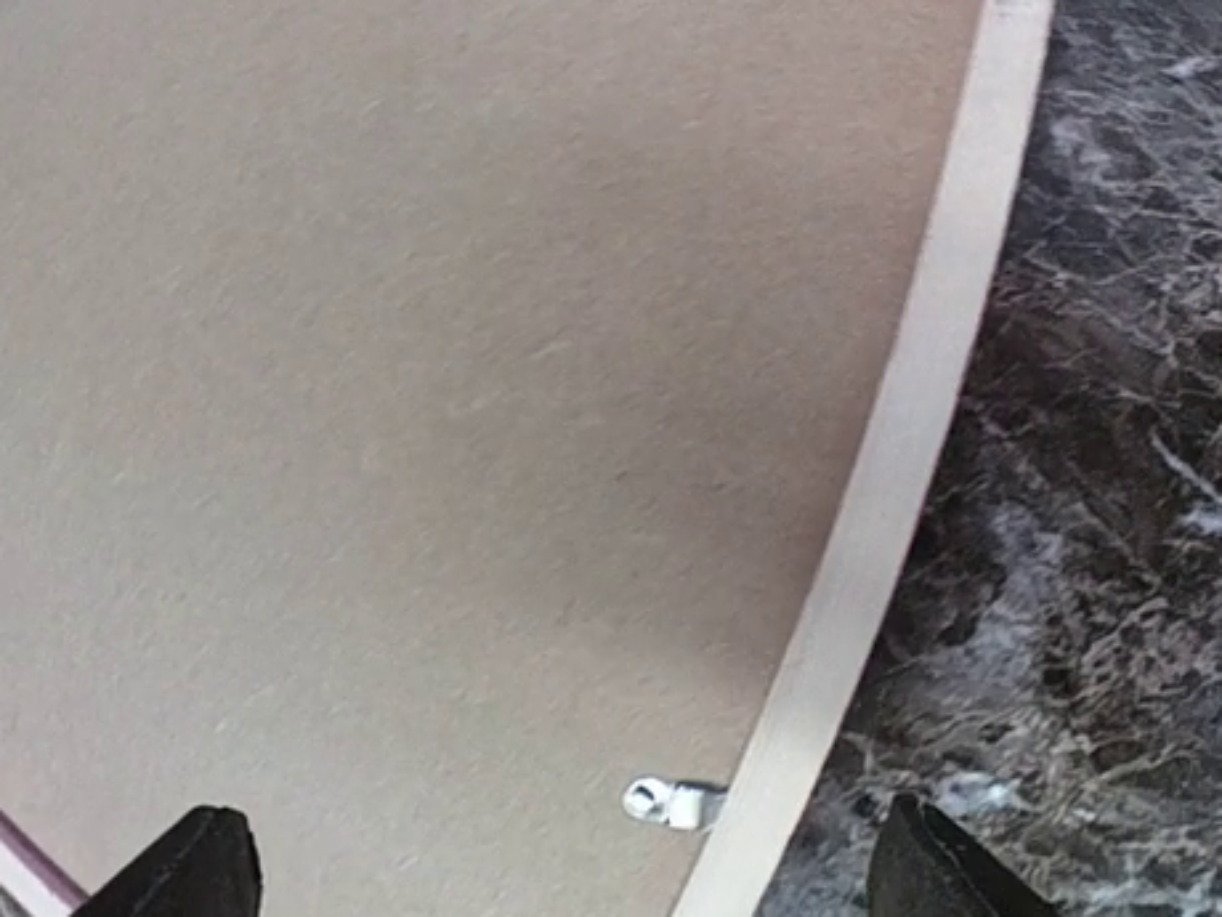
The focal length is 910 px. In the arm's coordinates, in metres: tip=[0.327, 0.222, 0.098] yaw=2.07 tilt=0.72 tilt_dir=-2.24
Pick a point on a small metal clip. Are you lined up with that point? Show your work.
Small metal clip: at (670, 804)
Going straight down, the gripper lands at: (697, 746)
Offset right in the image: about -0.005 m
Offset up in the image: about -0.012 m
Image right, in the arm's axes = (cos(yaw), sin(yaw)) = (cos(2.07), sin(2.07)) = (-0.479, 0.878)
Image up, in the arm's axes = (-sin(yaw), cos(yaw)) = (-0.878, -0.479)
Move = offset right * image right + offset up * image up = -0.005 * (-0.479, 0.878) + (-0.012) * (-0.878, -0.479) = (0.013, 0.001) m
New position = tip + move = (0.327, 0.222) + (0.013, 0.001) = (0.340, 0.223) m
Distance to move = sqrt(0.013^2 + 0.001^2) = 0.013 m
Lined up (within 0.02 m)? 0.013 < 0.02, so yes
